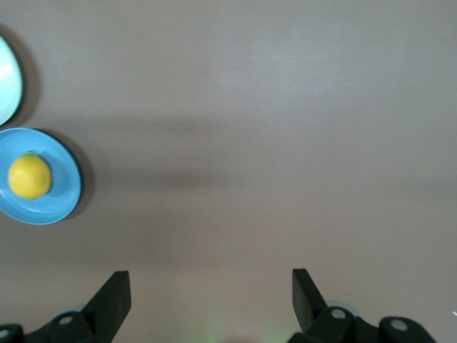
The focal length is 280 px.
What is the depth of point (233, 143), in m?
0.525
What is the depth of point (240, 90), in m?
0.499
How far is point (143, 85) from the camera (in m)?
0.502
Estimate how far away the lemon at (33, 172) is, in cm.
48.2
